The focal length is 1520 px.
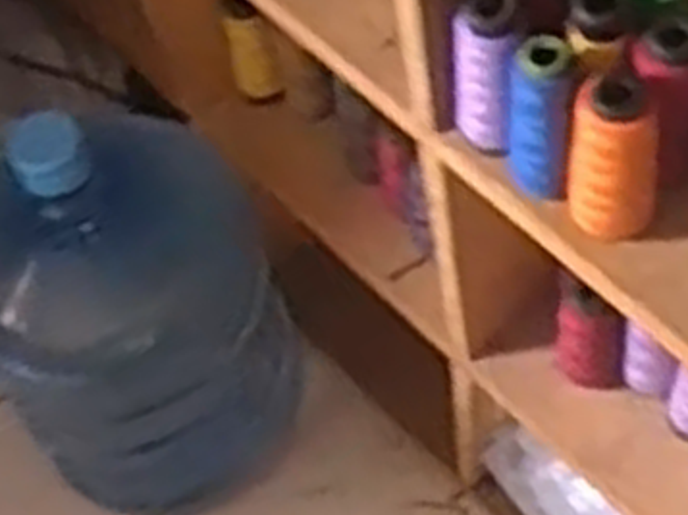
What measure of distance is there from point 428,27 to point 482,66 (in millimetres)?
36

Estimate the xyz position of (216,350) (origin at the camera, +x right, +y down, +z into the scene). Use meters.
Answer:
(-0.105, 0.076, 1.282)

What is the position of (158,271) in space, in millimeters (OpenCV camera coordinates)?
(-146, 10, 1224)

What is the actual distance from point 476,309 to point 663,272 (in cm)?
27.5

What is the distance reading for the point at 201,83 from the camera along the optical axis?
1289 millimetres

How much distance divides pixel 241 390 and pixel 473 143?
0.520 meters

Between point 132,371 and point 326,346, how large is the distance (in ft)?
1.073

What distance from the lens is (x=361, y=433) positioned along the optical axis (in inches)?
60.23

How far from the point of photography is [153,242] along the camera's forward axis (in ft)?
4.010

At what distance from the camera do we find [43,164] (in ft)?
3.736

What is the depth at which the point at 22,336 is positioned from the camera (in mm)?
1249

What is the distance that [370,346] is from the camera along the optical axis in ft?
4.910

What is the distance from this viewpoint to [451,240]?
1.038 metres

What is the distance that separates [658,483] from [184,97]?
0.515 metres

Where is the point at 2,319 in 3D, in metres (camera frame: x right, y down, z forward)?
(-0.275, 0.049, 1.261)

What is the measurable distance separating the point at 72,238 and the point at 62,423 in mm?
221

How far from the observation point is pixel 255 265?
133.6cm

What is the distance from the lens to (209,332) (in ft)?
4.175
